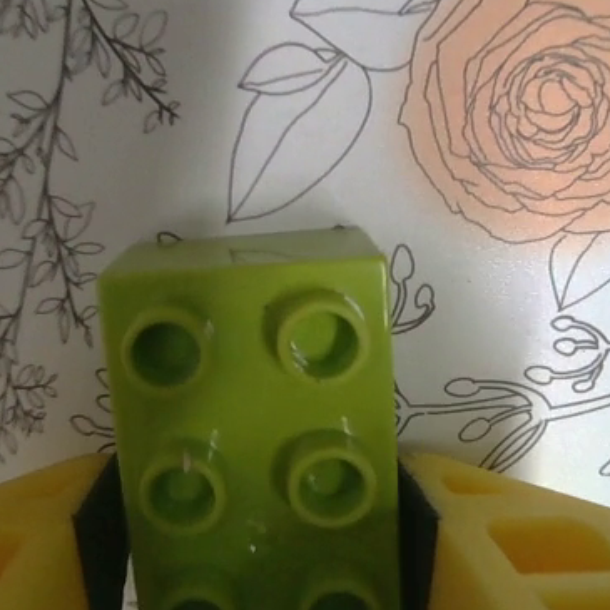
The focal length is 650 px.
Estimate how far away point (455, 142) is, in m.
0.084
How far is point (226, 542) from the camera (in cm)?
7.8
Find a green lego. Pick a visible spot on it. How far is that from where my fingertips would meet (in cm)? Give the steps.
Where the fingertips would meet: pixel (255, 478), depth ≈ 9.4 cm
Green lego: pixel (249, 363), depth ≈ 7.4 cm
Ahead = object depth − fingertip depth = 7.4 − 9.4 = -2.0 cm
Right of the fingertips ≈ -0.1 cm
Down from the fingertips ≈ -2.0 cm
Straight-line distance = √(ahead² + right² + down²) = √((-2.0)² + (-0.1)² + (-2.0)²) = 2.8 cm
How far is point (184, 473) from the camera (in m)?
0.077
